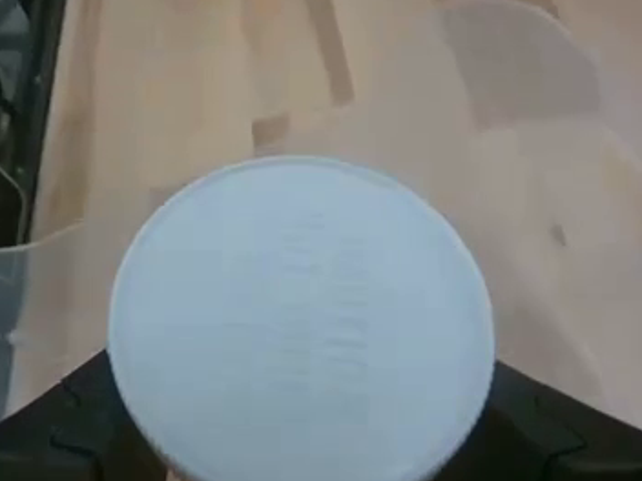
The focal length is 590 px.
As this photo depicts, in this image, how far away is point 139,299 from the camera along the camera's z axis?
2.51 inches

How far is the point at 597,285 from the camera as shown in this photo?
20.3 centimetres

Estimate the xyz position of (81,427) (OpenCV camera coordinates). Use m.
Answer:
(-0.026, 0.020, 0.061)

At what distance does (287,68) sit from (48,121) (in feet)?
0.39

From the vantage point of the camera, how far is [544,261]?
0.21m

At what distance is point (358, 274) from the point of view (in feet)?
0.22

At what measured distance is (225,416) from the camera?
5.8cm

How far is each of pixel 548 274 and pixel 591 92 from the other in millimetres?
82

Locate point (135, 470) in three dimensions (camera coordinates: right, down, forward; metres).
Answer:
(-0.023, 0.028, 0.070)

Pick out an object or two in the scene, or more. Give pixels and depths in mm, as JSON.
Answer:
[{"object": "white cap", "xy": [300, 328], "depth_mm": 63}]

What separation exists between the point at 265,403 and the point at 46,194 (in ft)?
0.71

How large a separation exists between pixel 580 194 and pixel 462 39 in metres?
0.09

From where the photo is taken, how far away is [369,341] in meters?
0.06

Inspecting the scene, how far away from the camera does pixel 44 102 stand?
272 mm

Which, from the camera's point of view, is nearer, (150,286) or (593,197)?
(150,286)

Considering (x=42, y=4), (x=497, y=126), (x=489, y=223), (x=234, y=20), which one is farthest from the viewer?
(x=42, y=4)

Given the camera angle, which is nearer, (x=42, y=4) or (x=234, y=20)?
(x=234, y=20)

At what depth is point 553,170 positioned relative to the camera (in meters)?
0.23
